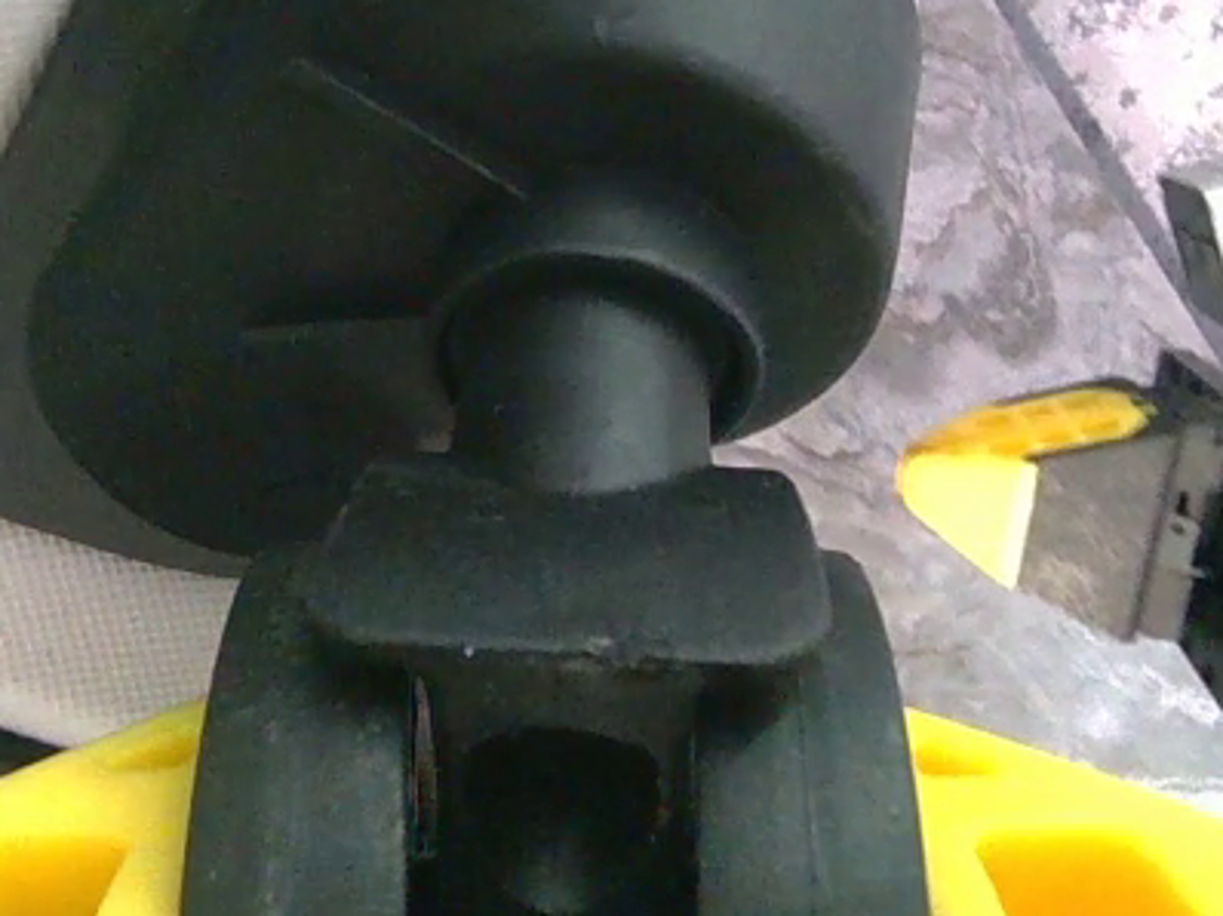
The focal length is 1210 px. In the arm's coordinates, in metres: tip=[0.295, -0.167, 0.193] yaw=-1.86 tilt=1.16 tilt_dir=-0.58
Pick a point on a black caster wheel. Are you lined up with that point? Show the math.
Black caster wheel: at (536, 44)
Spot straight below the gripper: (535, 775)
Offset right in the picture: about -0.025 m
Offset up in the picture: about 0.031 m
Picture right, in the arm's axes = (cos(yaw), sin(yaw)) = (cos(-1.86), sin(-1.86)) = (-0.285, -0.958)
Picture up, in the arm's axes = (-sin(yaw), cos(yaw)) = (0.958, -0.285)
Move = offset right * picture right + offset up * picture up = -0.025 * (-0.285, -0.958) + 0.031 * (0.958, -0.285) = (0.037, 0.015) m
New position = tip + move = (0.295, -0.167) + (0.037, 0.015) = (0.332, -0.152) m
Length of the move = sqrt(0.037^2 + 0.015^2) = 0.040 m
Lined up (within 0.02 m)? 0.040 >= 0.02, so no
